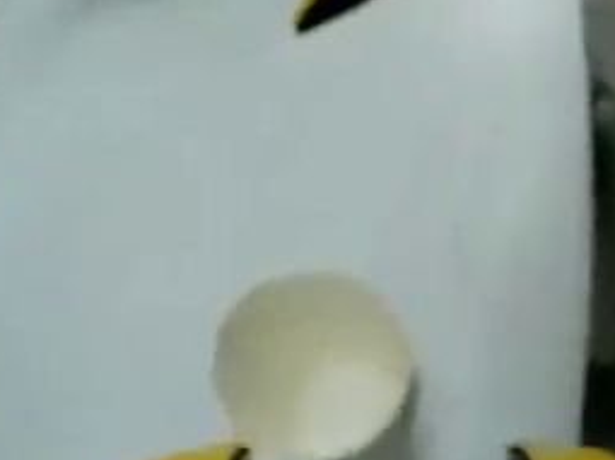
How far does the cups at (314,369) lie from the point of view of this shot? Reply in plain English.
Looking through the camera, the cups at (314,369) is about 0.175 meters away.
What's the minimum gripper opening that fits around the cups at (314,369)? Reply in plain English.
The real-world width of the cups at (314,369) is close to 0.068 meters.
